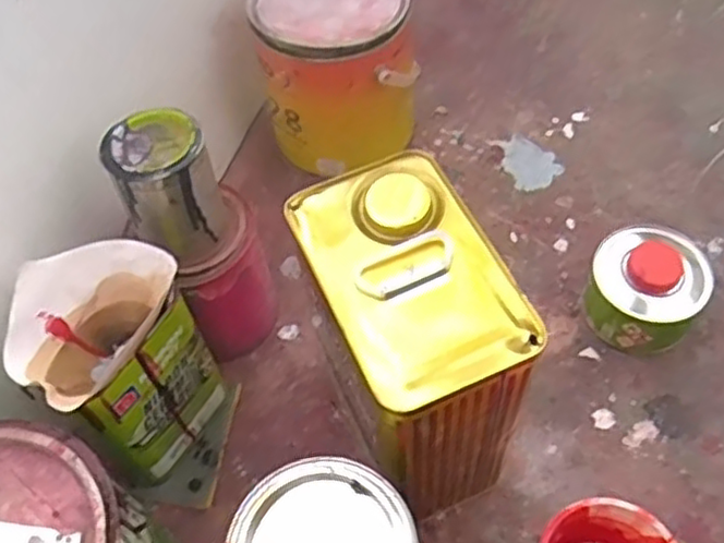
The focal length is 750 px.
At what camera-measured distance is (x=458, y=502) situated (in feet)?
2.031

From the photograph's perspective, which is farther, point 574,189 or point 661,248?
point 574,189

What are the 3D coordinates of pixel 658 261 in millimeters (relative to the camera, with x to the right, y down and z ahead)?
(258, -9, 650)

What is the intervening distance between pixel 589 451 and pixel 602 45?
1.666 ft

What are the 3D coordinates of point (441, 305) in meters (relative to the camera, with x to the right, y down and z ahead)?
(0.046, 0.020, 0.440)

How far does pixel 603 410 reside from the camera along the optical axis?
25.80 inches

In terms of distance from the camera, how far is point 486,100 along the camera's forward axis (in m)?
0.873

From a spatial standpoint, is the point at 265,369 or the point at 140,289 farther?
the point at 265,369

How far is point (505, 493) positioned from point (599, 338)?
174 millimetres

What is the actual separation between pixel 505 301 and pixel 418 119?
1.556ft

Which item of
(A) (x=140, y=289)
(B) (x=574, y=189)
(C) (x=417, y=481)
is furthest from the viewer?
(B) (x=574, y=189)

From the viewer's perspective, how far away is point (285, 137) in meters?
0.827

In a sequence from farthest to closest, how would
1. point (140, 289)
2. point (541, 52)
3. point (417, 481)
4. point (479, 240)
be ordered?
point (541, 52)
point (417, 481)
point (140, 289)
point (479, 240)

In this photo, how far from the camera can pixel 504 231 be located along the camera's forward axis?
76.9 centimetres

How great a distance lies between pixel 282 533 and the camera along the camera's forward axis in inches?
18.57

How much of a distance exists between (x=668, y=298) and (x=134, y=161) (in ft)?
1.498

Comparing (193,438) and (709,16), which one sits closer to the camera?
(193,438)

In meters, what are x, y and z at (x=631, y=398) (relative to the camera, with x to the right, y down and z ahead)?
(0.238, 0.112, 0.658)

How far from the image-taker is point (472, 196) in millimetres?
795

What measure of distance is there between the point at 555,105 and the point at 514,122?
0.053 m

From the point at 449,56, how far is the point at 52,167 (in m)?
0.527

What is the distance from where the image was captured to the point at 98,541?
17.19 inches

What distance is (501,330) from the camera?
1.390 ft
